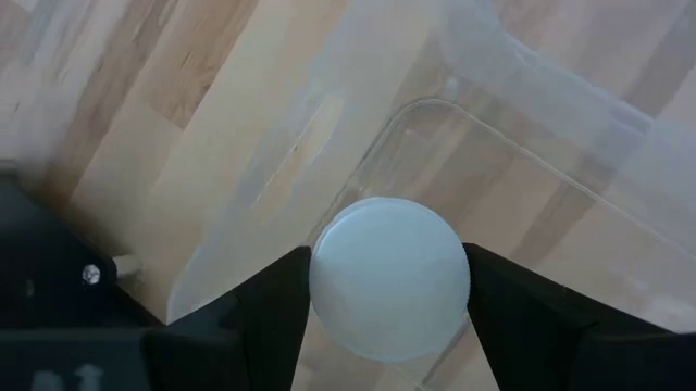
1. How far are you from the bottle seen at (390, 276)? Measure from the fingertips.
That's about 0.014 m.
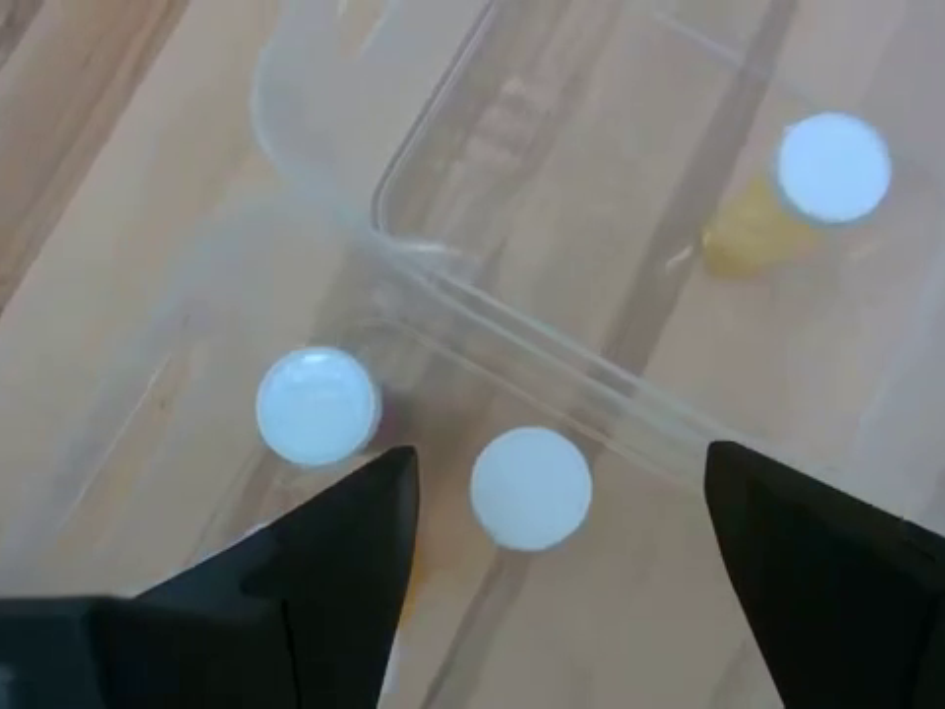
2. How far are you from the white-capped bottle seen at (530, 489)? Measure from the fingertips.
That's about 0.031 m.
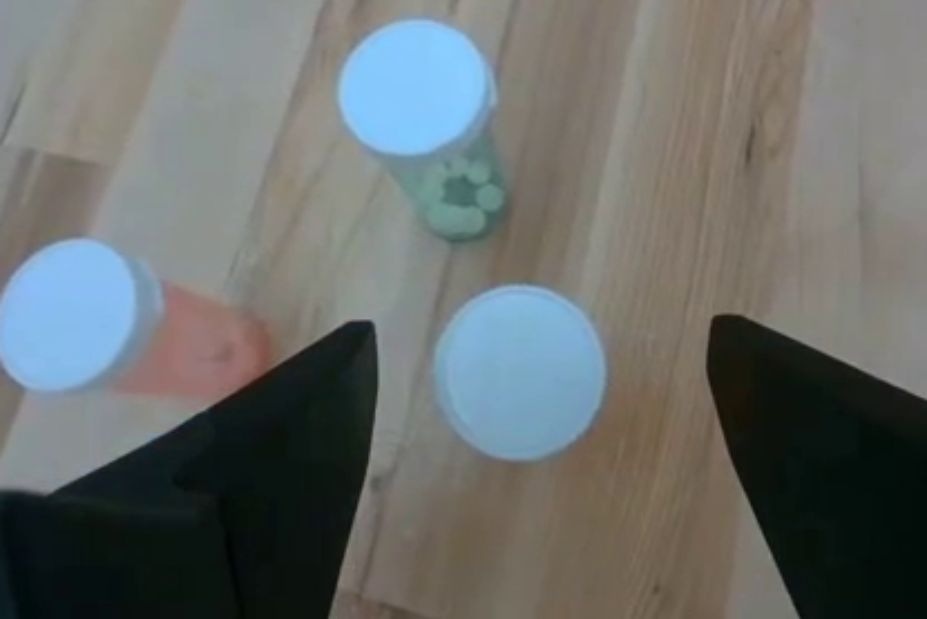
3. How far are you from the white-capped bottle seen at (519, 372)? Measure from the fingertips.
That's about 0.004 m.
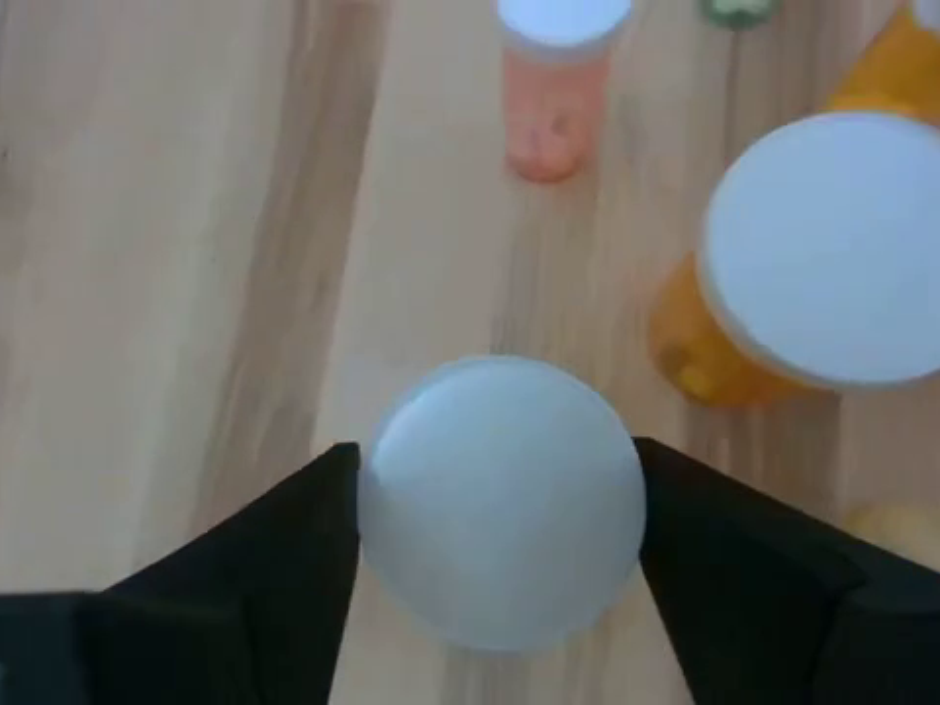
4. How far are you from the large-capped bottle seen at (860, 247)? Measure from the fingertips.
That's about 0.068 m.
